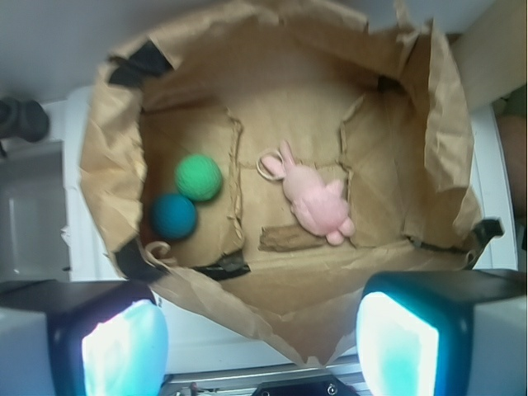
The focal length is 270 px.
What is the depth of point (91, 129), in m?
0.16
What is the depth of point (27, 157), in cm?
28.6
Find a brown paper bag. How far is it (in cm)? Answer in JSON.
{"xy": [235, 77], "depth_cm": 25.6}
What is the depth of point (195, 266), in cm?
24.4
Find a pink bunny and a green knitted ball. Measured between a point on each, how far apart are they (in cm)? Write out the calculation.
Pink bunny: at (319, 208), depth ≈ 22.7 cm
Green knitted ball: at (199, 176), depth ≈ 22.5 cm
Difference in the image plane ≈ 10.3 cm
Depth difference = 22.7 - 22.5 = 0.2 cm
Total distance = √(difference in the image plane² + depth difference²) = √(10.3² + 0.2²) = 10.3 cm
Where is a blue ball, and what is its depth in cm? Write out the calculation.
Location: (173, 214)
Edge pixels: (151, 216), (196, 216)
Size in pixels = 196 - 151 = 45 px
Actual size ≈ 3.8 cm
Depth = focal length · actual size / size in pixels = 270 · 3.8 / 45 = 22.8 cm
